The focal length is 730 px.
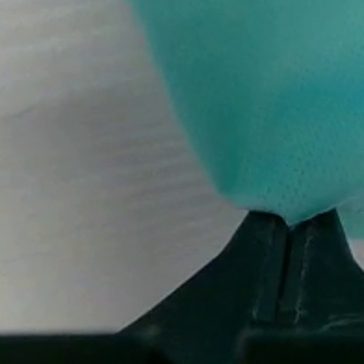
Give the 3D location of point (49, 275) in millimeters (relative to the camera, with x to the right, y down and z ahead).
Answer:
(-28, 20, 169)

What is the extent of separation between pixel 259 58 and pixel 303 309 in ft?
0.21

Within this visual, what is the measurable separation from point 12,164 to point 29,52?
0.03 meters

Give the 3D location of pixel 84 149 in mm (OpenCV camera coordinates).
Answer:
(-19, -7, 152)

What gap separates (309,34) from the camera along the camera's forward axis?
0.443ft

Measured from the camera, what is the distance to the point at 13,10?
13.5cm

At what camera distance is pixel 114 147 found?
0.15 metres

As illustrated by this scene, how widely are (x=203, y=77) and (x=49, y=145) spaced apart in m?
0.03

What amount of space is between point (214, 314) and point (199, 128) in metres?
0.07

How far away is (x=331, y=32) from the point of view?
135 mm

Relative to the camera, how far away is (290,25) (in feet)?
0.44

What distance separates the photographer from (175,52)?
5.51 inches

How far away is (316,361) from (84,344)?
0.037 ft

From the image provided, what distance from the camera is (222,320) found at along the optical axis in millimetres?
86

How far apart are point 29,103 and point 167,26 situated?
0.100ft

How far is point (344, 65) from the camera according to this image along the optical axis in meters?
0.14

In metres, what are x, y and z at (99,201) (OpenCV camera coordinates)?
(-0.017, 0.004, 0.159)

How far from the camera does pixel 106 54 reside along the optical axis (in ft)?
0.46
